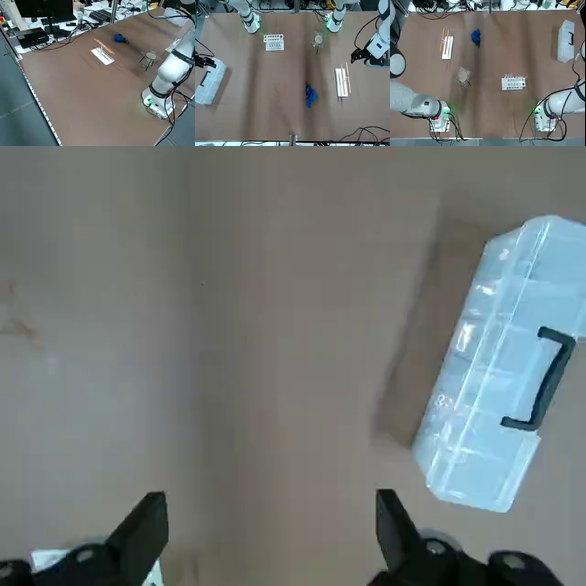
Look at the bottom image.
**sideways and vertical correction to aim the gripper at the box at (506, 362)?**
You'd go 28.5 centimetres right and 2.6 centimetres up.

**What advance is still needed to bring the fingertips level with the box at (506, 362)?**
About 31.1 centimetres along the axis.

